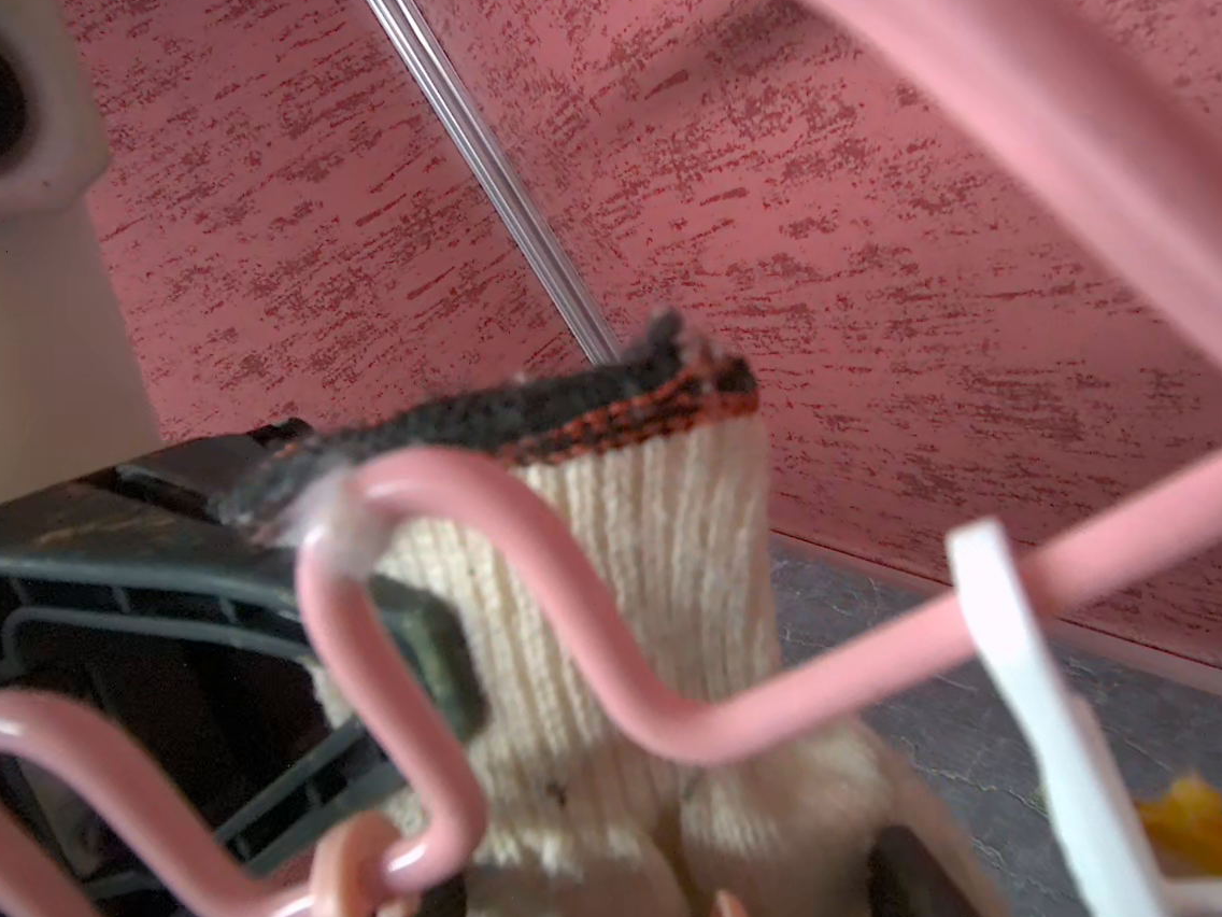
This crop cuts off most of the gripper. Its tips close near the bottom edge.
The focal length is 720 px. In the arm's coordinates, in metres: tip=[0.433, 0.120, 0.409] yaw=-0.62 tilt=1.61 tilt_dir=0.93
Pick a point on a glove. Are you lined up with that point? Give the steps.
Glove: pixel (649, 544)
Spot straight below the gripper: (668, 873)
Error right in the image ~ 0.021 m (measured parallel to the ground, though from here the point appears left of the landing spot)
Error up in the image ~ 0.000 m
Image right, in the arm's axes = (cos(yaw), sin(yaw)) = (cos(-0.62), sin(-0.62)) = (0.814, -0.581)
Image up, in the arm's axes = (-sin(yaw), cos(yaw)) = (0.581, 0.814)
Move = error right * image right + error up * image up = 0.021 * (0.814, -0.581) + 0.000 * (0.581, 0.814) = (0.017, -0.012) m
Goal = tip + move = (0.433, 0.120) + (0.017, -0.012) = (0.450, 0.108) m
Distance to move = sqrt(0.017**2 + (-0.012)**2) = 0.021 m
Lined up (within 0.02 m)? 0.021 >= 0.02, so no
